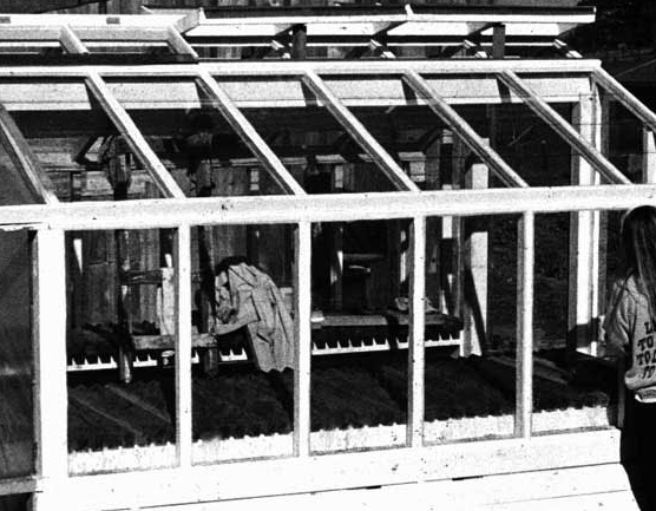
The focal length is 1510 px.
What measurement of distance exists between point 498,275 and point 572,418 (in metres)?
12.3

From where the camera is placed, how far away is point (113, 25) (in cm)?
866

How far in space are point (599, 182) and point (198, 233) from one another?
8.96 ft

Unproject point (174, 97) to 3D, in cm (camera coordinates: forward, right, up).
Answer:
(795, -81, 83)

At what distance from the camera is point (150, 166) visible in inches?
278

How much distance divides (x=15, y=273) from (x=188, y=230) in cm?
82

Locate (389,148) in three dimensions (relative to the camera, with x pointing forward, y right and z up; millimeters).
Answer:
(10228, 420, 727)

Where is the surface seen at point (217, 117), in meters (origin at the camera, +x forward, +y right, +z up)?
(8.19, -0.60, 0.75)

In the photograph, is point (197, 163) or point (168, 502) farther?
point (197, 163)

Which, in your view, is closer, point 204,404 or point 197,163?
point 204,404

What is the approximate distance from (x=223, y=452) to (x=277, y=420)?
35 centimetres

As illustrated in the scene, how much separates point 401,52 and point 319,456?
5.98 metres

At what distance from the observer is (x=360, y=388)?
7.92 meters

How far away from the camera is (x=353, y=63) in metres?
8.26

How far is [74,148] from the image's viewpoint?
9.28 m

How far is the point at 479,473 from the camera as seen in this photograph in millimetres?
7338

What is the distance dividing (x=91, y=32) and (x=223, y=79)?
3.23ft

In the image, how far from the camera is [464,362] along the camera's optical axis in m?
8.63

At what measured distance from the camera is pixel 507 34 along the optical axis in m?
9.52

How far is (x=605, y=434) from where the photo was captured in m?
7.65

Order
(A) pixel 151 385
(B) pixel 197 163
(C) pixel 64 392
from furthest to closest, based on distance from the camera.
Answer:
(B) pixel 197 163 → (A) pixel 151 385 → (C) pixel 64 392

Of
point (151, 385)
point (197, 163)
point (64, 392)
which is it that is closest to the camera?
point (64, 392)

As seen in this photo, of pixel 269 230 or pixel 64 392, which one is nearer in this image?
pixel 64 392
